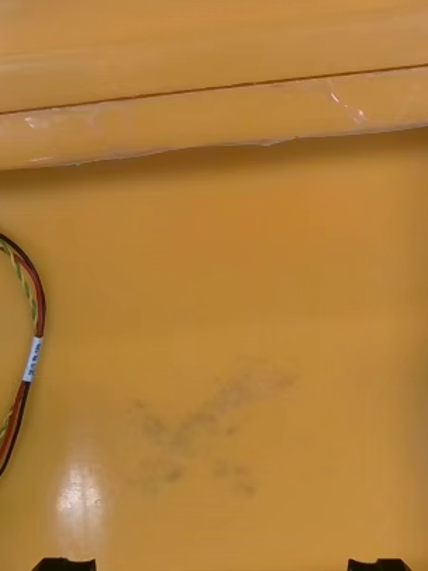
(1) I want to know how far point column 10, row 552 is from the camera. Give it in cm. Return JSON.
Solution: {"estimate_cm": 29}
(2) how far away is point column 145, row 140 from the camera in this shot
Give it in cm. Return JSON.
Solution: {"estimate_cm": 16}
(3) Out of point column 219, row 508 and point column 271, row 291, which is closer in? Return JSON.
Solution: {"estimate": "point column 271, row 291"}
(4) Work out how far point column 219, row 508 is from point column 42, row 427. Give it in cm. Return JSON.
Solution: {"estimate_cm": 10}
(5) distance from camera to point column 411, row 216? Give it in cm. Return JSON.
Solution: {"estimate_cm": 23}
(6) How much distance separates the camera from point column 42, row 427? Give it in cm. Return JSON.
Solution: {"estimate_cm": 27}
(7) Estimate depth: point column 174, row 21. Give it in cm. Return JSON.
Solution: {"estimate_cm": 21}
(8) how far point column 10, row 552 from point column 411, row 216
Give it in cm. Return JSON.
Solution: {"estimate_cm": 27}
